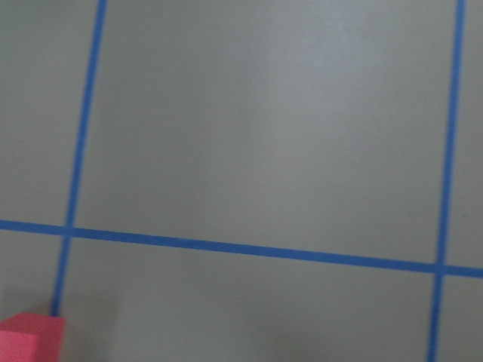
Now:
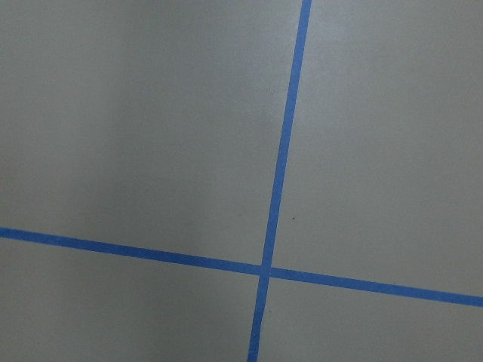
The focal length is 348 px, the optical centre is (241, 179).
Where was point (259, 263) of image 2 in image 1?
[433, 262]
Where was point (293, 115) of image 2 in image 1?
[455, 117]
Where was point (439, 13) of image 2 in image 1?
out of view
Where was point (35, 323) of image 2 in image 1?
[228, 326]
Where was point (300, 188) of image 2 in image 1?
[467, 187]
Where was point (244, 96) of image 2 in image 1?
[405, 100]
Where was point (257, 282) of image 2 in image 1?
[433, 280]
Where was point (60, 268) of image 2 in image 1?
[247, 274]
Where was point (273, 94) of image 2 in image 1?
[433, 97]
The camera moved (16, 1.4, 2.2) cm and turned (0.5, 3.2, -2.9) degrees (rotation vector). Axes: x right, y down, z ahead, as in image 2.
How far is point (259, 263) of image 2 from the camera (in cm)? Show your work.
Match in image 1: (433, 262)
Lens distortion: small
With the camera's turn undone = (433, 262) rotated by (-0.5, -3.2, 2.9) degrees = (404, 272)
Parallax in x = 404 - 259 = 145 px
Pixels from centre = 404 - 241 = 163 px
Depth = (focal length * move right - pixels from centre * move ahead) / parallax = (348 * 16 - 163 * 2.2) / 145 = (5568 - 358.6) / 145 = 5209.4 / 145 = 35.9 cm
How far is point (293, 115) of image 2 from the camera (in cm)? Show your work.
Match in image 1: (455, 117)
Lens distortion: small
With the camera's turn undone = (455, 117) rotated by (-0.5, -3.2, 2.9) degrees = (431, 132)
Parallax in x = 431 - 293 = 138 px
Pixels from centre = 431 - 241 = 190 px
Depth = (focal length * move right - pixels from centre * move ahead) / parallax = (348 * 16 - 190 * 2.2) / 138 = (5568 - 418) / 138 = 5150 / 138 = 37.3 cm
